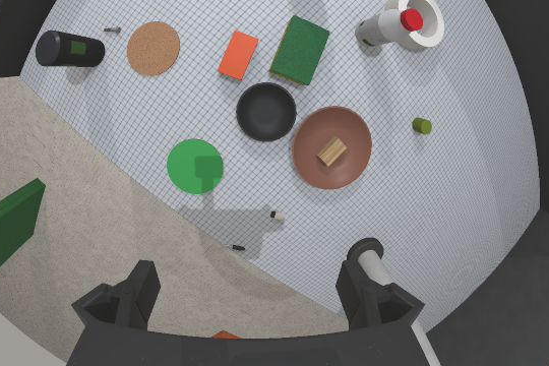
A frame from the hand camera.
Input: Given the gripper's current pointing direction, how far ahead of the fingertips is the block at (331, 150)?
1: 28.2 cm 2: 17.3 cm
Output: 1
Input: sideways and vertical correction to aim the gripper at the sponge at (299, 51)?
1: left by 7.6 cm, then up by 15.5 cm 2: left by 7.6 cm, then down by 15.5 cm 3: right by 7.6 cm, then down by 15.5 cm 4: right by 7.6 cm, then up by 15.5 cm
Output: 4
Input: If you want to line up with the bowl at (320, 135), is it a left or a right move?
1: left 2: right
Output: 2
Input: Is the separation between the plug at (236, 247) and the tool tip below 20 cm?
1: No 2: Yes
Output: 1
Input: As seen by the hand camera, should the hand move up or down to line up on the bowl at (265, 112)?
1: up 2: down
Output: 1
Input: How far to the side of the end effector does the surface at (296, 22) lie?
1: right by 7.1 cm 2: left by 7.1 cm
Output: 1
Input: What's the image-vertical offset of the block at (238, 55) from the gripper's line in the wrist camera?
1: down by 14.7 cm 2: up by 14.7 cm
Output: 2
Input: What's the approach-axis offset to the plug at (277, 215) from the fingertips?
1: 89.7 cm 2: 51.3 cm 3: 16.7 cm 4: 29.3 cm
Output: 4
